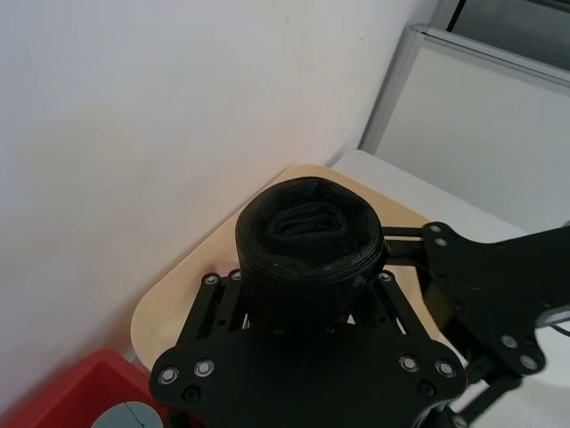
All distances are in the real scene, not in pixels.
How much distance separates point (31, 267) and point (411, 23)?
73.3 cm

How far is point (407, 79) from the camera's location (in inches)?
27.08

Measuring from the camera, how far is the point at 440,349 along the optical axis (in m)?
0.120

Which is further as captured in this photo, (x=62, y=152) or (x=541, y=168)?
(x=541, y=168)

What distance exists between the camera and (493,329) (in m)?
0.150

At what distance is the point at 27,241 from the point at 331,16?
0.354 m

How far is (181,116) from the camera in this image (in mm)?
251

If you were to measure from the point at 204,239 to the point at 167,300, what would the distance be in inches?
3.10

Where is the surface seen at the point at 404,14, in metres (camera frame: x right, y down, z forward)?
(0.210, -0.349, 0.605)

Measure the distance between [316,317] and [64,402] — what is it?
217mm

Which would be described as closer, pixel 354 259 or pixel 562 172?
pixel 354 259

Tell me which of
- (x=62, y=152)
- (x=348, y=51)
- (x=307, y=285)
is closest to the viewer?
(x=307, y=285)

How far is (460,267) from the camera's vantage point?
173 mm

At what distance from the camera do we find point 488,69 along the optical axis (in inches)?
24.41

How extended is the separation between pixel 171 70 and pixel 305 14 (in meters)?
0.174

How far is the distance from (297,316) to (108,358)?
202 millimetres

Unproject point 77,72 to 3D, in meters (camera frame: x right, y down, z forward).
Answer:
(-0.102, -0.071, 0.172)

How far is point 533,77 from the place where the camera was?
59.6cm

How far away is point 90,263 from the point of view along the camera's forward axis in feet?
0.797

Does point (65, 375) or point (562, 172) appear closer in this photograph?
point (65, 375)

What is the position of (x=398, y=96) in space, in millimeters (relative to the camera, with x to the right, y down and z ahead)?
(233, -241, 712)

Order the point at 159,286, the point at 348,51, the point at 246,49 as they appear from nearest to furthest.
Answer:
the point at 246,49
the point at 159,286
the point at 348,51

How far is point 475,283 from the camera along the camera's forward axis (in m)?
0.166
